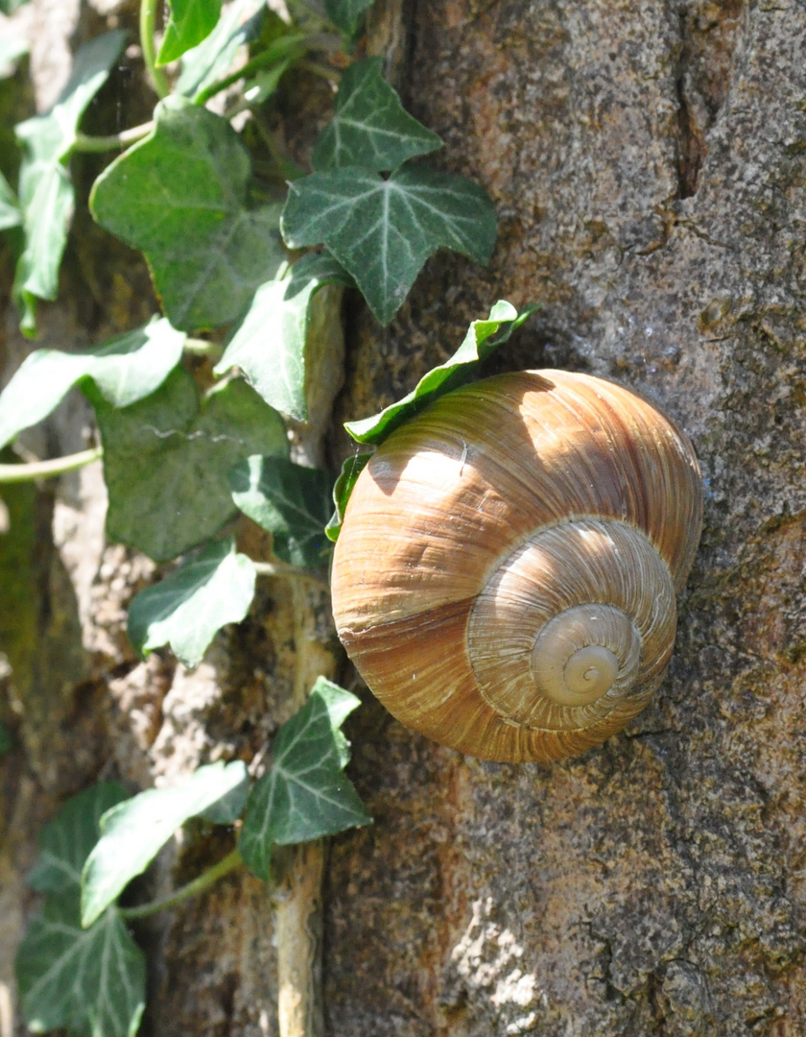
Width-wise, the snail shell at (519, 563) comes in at 1.4 in.
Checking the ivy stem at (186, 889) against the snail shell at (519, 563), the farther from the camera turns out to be the ivy stem.
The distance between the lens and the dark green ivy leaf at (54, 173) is 7.4 in.
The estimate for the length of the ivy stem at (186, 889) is 0.6 in.
